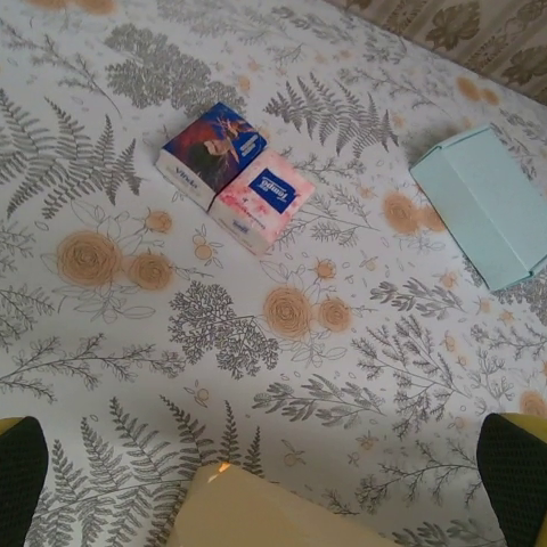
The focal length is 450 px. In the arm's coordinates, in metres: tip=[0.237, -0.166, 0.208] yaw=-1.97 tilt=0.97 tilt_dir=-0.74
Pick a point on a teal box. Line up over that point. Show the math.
Teal box: at (488, 205)
Spot straight below the gripper: (116, 465)
Offset right in the picture: about 0.309 m
Offset up in the picture: about 0.224 m
Picture right, in the arm's axes = (cos(yaw), sin(yaw)) = (cos(-1.97), sin(-1.97)) = (-0.389, -0.921)
Picture up, in the arm's axes = (-sin(yaw), cos(yaw)) = (0.921, -0.389)
Move = offset right * picture right + offset up * picture up = 0.309 * (-0.389, -0.921) + 0.224 * (0.921, -0.389) = (0.086, -0.372) m
Target = tip + move = (0.237, -0.166) + (0.086, -0.372) = (0.323, -0.538) m
Distance to move = sqrt(0.086^2 + (-0.372)^2) = 0.382 m
Lined up before moving (within 0.02 m)? 0.382 >= 0.02, so no
